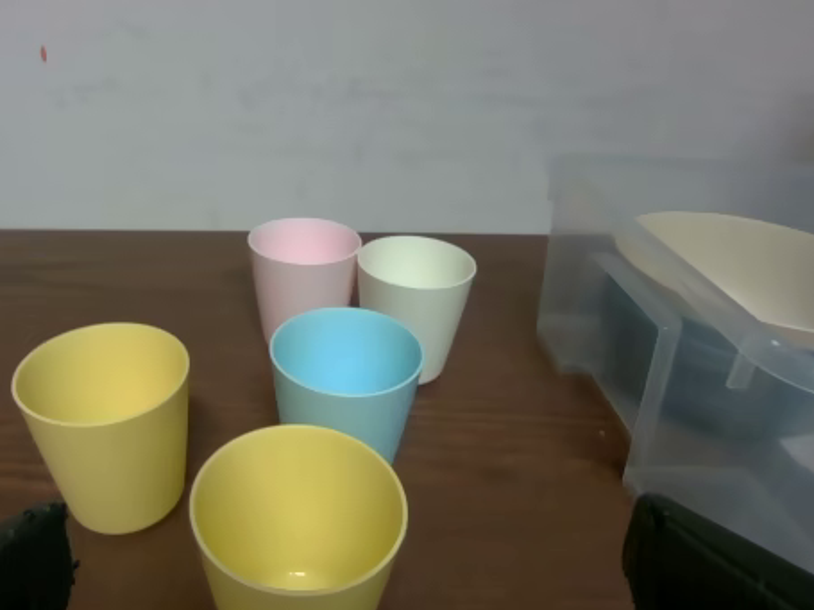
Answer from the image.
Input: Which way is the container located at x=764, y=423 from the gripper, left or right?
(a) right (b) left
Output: a
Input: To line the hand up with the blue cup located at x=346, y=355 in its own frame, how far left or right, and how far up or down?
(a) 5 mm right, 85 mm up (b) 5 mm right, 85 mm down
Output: b
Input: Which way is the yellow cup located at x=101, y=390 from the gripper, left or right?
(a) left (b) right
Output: a
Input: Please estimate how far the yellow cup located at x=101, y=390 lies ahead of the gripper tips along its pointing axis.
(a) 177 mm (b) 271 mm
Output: a
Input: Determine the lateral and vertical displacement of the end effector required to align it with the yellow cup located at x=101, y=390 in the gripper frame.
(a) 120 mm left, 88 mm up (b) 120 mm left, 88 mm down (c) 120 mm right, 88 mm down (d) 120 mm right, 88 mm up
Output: b
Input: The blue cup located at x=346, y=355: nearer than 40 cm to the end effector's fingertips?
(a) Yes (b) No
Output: a
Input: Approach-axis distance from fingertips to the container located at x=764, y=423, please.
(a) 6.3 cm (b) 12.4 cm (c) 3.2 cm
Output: b
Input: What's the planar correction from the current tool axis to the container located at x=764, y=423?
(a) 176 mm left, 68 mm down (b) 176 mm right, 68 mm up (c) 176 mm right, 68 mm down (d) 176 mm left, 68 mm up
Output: c
